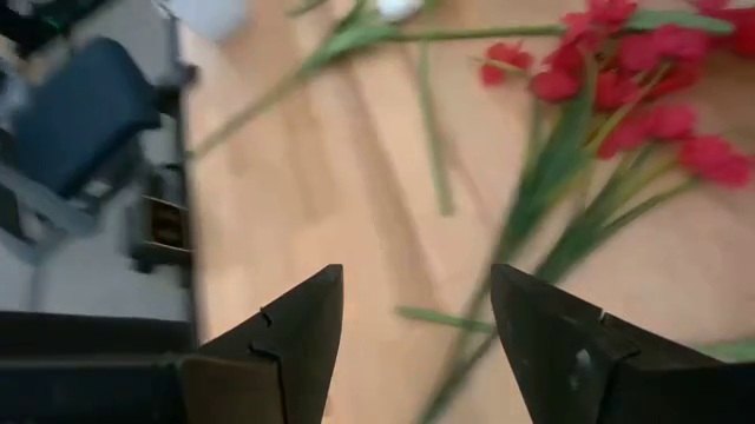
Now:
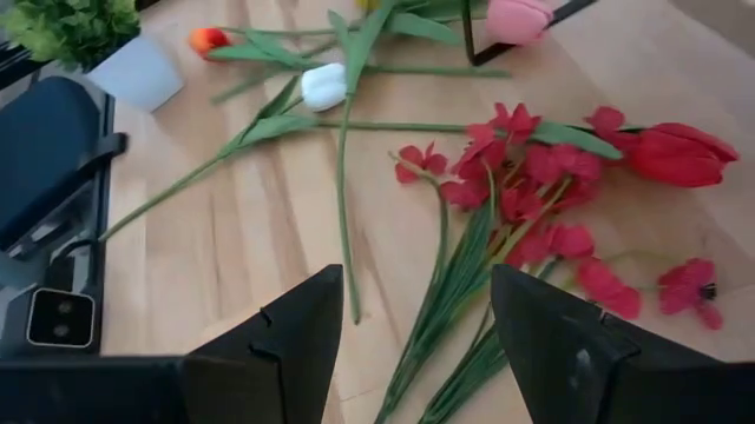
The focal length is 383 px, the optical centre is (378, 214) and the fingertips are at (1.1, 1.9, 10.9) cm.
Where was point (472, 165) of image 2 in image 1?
[566, 54]
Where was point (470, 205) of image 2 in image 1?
[562, 95]
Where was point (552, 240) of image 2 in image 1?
[652, 123]
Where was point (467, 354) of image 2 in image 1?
[561, 237]
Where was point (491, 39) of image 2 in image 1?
out of view
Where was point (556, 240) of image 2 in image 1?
[655, 124]
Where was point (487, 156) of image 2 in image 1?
[582, 44]
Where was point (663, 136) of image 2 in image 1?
out of view
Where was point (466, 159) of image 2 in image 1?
[564, 45]
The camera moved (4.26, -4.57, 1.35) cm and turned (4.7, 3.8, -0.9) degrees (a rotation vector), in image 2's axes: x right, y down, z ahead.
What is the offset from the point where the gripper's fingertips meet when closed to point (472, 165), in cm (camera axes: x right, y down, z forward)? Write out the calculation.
Match in image 1: (566, 54)
Lens distortion: small
With the camera's turn undone = (566, 54) rotated by (-4.7, -3.8, 0.9) degrees = (533, 96)
Shift in y = 96 − 165 = -69 px
Pixels from centre = 96 − 214 = -118 px
Depth = (focal length × move down − pixels from centre × move ahead) ÷ shift = (383 × (-4.57) − (-118) × 1.35) ÷ (-69) = (-1750.31 − (-159.3)) ÷ (-69) = -1591.01 ÷ (-69) = 23.1 cm
Right of the camera = (x − centre x) × depth ÷ focal length = (472 − 378) × 23.1 ÷ 383 = 5.7 cm
Down from the camera = (y − centre y) × depth ÷ focal length = (165 − 214) × 23.1 ÷ 383 = -3.0 cm
Offset = (right, down, depth) − fingertips = (5.7, -3.0, 23.1) − (1.1, 1.9, 10.9) = (4.6, -4.9, 12.2) cm
Between the fingers? no
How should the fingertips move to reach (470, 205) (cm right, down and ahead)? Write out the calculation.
Match in image 1: (562, 95)
Lens distortion: small
With the camera's turn undone = (562, 95) rotated by (-4.7, -3.8, 0.9) degrees = (530, 134)
Shift in y = 134 − 205 = -71 px
Pixels from centre = 134 − 214 = -80 px
Depth = (focal length × move down − pixels from centre × move ahead) ÷ shift = (383 × (-4.57) − (-80) × 1.35) ÷ (-71) = (-1750.31 − (-108)) ÷ (-71) = -1642.31 ÷ (-71) = 23.1 cm
Right of the camera = (x − centre x) × depth ÷ focal length = (470 − 378) × 23.1 ÷ 383 = 5.5 cm
Down from the camera = (y − centre y) × depth ÷ focal length = (205 − 214) × 23.1 ÷ 383 = -0.5 cm
Offset = (right, down, depth) − fingertips = (5.5, -0.5, 23.1) − (1.1, 1.9, 10.9) = (4.4, -2.4, 12.2) cm
Between the fingers? no
